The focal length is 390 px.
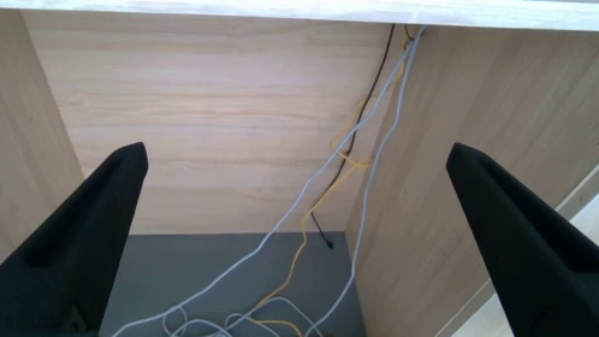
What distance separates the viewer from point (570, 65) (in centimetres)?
47.8

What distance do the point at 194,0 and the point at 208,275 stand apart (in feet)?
3.442

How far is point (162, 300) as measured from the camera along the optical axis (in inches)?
43.25

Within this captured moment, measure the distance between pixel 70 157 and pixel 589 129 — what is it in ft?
3.264

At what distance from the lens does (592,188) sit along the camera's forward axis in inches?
17.86

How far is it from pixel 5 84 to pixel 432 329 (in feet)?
2.977

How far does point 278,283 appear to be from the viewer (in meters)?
1.171

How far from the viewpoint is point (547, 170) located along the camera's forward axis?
0.509 metres

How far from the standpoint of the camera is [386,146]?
982 mm

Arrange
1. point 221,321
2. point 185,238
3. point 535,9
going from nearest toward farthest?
point 535,9
point 221,321
point 185,238

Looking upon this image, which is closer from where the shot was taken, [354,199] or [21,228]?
[21,228]

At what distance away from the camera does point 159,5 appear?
22.2 centimetres

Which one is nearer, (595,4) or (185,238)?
(595,4)

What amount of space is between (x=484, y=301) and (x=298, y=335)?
0.600 meters

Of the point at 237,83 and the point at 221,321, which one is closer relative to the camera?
the point at 237,83

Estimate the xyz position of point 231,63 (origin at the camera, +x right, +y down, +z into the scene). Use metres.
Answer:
(-0.147, -0.224, 0.845)

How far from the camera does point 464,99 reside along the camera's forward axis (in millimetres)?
675

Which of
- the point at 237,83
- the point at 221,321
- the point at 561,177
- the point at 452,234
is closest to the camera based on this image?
the point at 561,177

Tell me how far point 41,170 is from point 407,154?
2.544ft

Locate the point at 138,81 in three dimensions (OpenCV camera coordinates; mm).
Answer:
(-353, -190, 847)

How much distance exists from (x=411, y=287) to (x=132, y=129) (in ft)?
2.410

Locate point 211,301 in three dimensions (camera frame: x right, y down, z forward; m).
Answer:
(-0.255, 0.382, 1.115)

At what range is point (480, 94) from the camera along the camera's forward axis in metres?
0.638
